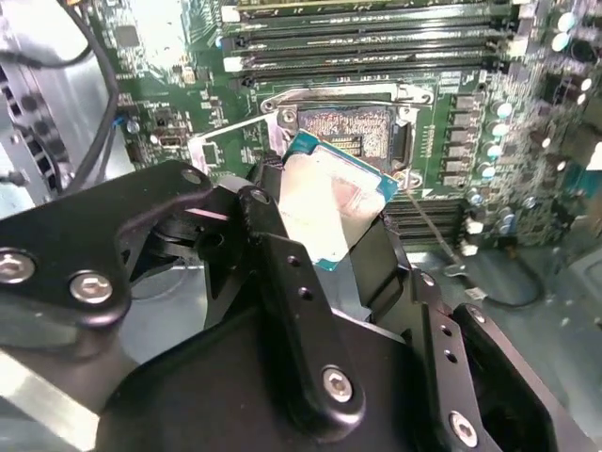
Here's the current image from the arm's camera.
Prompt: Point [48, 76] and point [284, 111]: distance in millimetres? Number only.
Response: 151

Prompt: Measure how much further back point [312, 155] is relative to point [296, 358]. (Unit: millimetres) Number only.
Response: 71

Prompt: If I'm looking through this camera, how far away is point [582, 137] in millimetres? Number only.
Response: 217

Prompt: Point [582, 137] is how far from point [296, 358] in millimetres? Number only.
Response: 240

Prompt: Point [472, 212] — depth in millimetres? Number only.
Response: 249

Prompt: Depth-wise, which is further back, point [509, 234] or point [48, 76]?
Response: point [509, 234]

